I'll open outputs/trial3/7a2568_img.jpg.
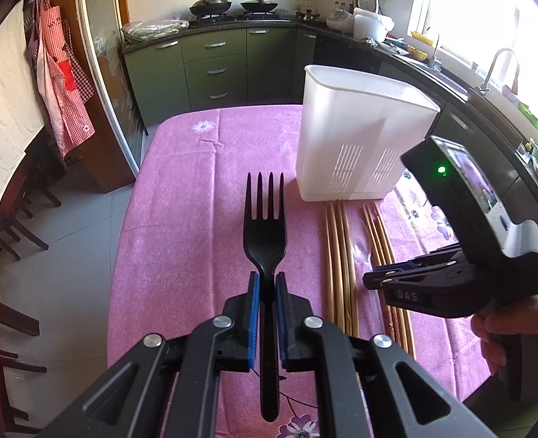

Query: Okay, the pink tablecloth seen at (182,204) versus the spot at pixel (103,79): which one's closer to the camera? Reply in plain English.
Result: Looks like the pink tablecloth seen at (182,204).
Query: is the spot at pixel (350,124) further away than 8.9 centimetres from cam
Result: Yep
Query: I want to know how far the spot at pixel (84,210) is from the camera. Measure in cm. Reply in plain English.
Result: It's roughly 113.6 centimetres from the lens.
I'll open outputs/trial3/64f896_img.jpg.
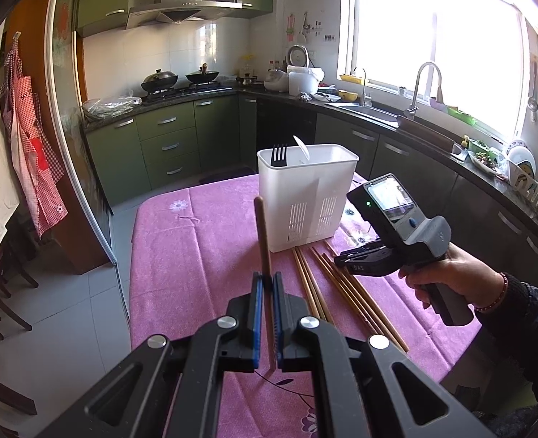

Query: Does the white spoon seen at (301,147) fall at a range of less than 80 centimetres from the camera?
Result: Yep
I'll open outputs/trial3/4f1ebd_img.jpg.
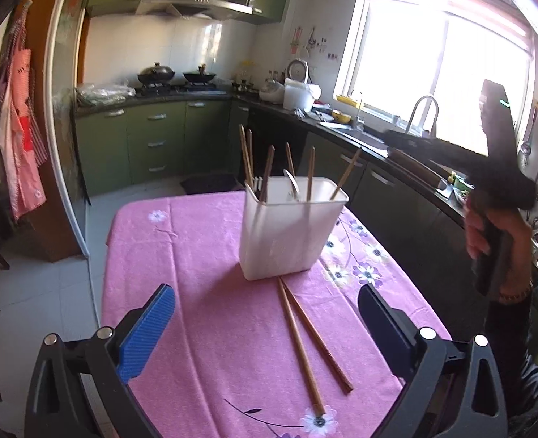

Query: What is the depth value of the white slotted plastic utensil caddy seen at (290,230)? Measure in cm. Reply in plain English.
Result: About 30.5 centimetres from the camera.
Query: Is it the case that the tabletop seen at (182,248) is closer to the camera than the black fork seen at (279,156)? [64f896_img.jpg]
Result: Nope
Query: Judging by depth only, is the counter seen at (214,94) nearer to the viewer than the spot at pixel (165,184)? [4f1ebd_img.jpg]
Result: Yep
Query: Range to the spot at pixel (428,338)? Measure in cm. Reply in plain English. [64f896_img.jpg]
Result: It's roughly 23.4 centimetres from the lens.
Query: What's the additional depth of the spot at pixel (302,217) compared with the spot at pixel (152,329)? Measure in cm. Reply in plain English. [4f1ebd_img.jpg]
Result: Just about 21.5 centimetres.
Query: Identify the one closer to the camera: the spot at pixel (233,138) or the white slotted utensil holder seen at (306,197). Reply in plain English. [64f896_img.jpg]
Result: The white slotted utensil holder seen at (306,197) is nearer.
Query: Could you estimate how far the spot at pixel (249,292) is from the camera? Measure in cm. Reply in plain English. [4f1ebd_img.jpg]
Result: That's 34.1 centimetres.
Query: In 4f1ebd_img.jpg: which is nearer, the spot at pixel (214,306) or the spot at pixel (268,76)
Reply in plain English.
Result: The spot at pixel (214,306) is closer to the camera.
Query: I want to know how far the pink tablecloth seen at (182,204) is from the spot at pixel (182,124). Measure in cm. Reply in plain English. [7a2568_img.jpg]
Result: It comes to 20.8 centimetres.
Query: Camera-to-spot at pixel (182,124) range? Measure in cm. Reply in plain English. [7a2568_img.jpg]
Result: The spot at pixel (182,124) sits about 38.9 centimetres away.
